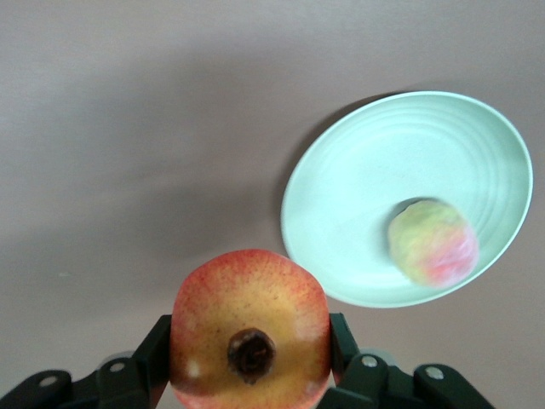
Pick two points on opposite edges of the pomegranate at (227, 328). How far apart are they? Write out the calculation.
True size ≈ 6.3 cm
Opposite edges: (171, 328), (329, 328)
Size in pixels = 329 - 171 = 158 px
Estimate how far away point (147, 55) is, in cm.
26.9
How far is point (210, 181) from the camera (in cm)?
31.9
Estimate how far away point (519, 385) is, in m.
0.460
